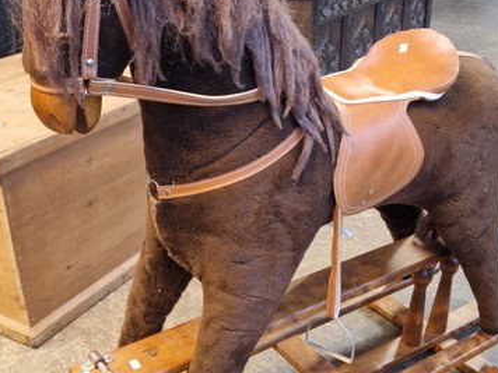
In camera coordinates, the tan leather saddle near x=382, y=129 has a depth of 140.9 centimetres.
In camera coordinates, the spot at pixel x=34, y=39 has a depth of 113.6 centimetres.
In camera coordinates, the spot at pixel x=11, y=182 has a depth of 174.8 centimetres.
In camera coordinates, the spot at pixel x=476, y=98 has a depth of 151.7 centimetres.
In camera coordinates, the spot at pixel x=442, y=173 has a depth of 151.1 centimetres.
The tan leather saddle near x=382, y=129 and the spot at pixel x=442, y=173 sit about 15.9 centimetres from each other.
